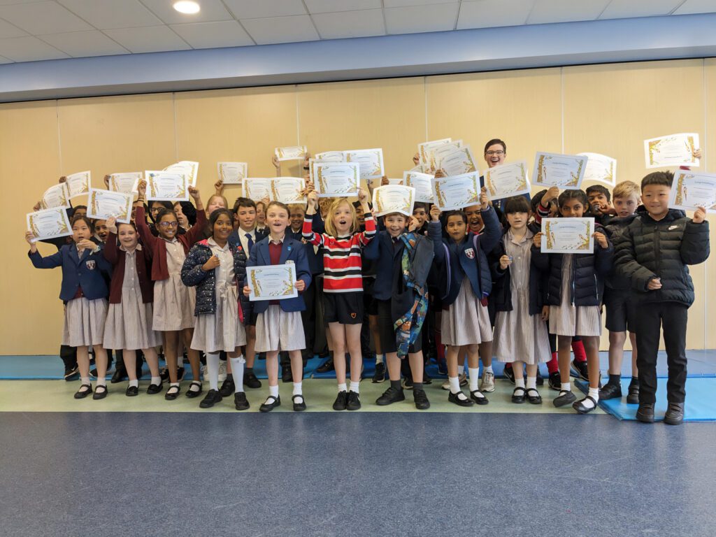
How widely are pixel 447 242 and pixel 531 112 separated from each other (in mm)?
2596

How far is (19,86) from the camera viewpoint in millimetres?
5508

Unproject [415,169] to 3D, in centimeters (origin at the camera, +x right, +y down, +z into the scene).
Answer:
(56, -97, 457)

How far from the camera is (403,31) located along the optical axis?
4.93 meters

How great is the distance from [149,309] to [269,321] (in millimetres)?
1261

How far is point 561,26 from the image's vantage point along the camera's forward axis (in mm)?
4832

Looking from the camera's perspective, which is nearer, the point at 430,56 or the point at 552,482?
the point at 552,482

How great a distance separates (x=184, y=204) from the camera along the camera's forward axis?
4766 millimetres

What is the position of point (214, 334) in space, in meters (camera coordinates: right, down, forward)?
(-1.11, 0.51, 3.62)

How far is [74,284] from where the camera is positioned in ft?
13.1

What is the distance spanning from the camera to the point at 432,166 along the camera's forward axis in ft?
14.3

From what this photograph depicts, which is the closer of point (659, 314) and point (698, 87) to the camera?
point (659, 314)

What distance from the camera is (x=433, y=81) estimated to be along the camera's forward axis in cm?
534

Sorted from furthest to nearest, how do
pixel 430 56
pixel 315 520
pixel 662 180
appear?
pixel 430 56 > pixel 662 180 > pixel 315 520

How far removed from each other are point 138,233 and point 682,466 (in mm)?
4136

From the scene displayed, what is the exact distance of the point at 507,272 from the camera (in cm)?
347

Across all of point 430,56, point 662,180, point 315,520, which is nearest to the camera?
point 315,520

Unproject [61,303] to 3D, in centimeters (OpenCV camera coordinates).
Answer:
(-372, 44, 585)

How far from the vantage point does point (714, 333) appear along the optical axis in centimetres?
513

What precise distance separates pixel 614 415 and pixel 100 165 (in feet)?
19.7

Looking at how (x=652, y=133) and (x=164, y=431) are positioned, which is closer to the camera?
(x=164, y=431)

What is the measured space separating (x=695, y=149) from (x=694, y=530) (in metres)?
3.25

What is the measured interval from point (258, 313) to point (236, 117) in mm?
3059
